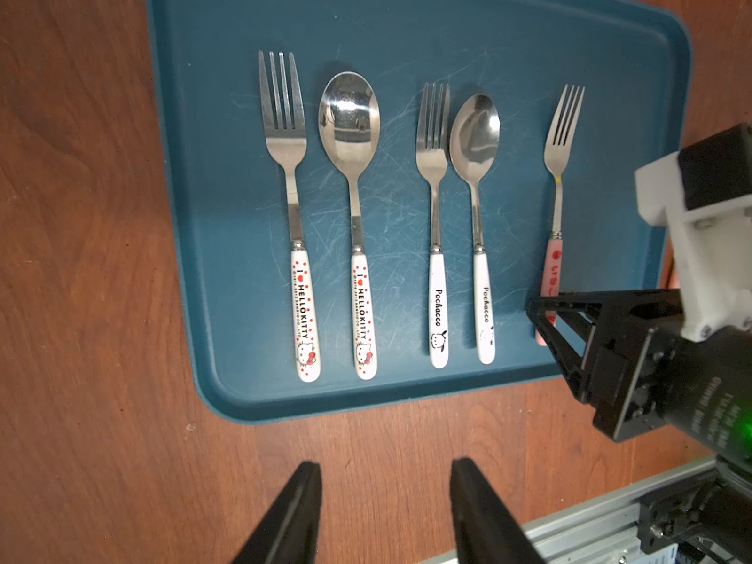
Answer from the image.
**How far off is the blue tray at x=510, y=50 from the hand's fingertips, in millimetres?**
About 249 millimetres.

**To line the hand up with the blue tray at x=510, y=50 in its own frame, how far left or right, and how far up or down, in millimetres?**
Right 82 millimetres, up 125 millimetres.

